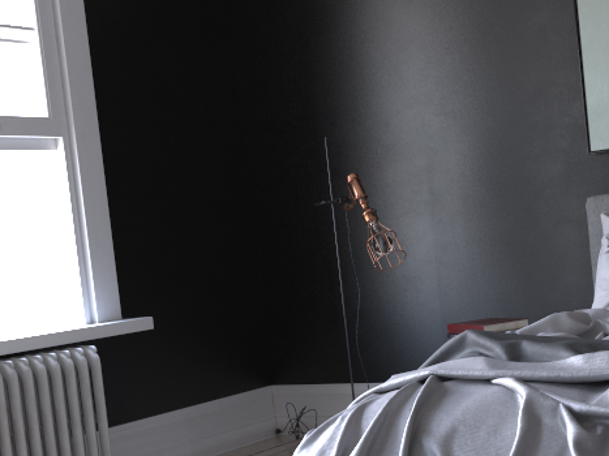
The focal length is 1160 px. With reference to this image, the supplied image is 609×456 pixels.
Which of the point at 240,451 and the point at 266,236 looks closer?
the point at 240,451

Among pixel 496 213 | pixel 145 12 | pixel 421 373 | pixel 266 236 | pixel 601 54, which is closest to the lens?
pixel 421 373

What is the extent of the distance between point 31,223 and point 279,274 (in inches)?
66.0

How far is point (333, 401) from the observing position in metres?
7.16

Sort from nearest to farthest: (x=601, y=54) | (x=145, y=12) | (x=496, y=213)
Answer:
(x=601, y=54) → (x=496, y=213) → (x=145, y=12)

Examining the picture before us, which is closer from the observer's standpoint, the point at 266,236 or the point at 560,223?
the point at 560,223

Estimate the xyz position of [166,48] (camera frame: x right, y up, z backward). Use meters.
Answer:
(-0.82, 1.06, -7.00)

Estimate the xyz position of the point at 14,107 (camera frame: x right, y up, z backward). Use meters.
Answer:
(-1.45, 0.60, -5.92)

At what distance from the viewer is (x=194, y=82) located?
7177 mm

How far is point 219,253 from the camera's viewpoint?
7.20 meters

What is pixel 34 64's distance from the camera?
6.05m

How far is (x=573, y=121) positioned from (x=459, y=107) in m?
0.69

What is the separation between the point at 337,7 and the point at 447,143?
112 centimetres

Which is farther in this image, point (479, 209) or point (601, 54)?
point (479, 209)

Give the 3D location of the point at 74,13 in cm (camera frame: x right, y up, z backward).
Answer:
(-121, 112, -624)

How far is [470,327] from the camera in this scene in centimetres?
579

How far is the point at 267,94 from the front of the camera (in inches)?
290

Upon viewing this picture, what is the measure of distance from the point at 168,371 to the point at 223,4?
2389mm

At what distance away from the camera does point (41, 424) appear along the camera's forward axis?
5.66 metres

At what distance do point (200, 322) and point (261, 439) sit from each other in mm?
897

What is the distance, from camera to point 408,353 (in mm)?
6845

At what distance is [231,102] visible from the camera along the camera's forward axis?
7.44 meters

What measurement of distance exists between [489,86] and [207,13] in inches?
75.9
